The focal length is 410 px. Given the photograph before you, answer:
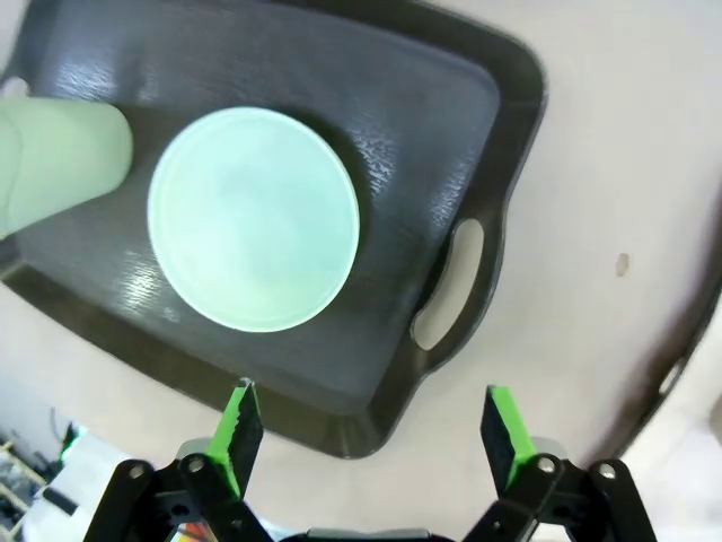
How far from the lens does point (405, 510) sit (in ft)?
1.069

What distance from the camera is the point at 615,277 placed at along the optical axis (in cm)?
23.4

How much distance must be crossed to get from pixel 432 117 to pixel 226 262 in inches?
5.51

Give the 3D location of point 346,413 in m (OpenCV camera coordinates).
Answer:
(-0.011, 0.098, 0.290)

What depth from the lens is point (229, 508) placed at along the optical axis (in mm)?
80

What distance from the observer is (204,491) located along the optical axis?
0.085 m

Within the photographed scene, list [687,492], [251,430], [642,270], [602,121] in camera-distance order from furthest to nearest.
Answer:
[687,492] → [642,270] → [602,121] → [251,430]

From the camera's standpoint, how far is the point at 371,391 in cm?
28.0

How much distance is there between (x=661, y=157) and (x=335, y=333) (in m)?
0.246

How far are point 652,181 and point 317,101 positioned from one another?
0.215 metres

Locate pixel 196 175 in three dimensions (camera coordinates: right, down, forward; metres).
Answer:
(-0.086, -0.054, 0.198)

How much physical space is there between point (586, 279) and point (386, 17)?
0.199 m

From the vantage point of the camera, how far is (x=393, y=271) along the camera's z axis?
25.0 centimetres

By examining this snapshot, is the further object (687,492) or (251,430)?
(687,492)

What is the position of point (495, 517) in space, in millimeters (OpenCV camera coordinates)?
(30, 53, 78)

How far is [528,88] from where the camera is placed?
0.188m

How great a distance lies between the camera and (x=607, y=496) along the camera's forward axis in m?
0.078

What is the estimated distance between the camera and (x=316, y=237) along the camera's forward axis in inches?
8.47

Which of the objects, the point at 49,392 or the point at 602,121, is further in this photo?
the point at 49,392

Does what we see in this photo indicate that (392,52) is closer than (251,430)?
No

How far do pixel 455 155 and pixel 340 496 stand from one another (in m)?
0.292

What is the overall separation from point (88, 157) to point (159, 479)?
194 millimetres

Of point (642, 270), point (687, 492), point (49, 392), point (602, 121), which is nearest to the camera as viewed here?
point (602, 121)
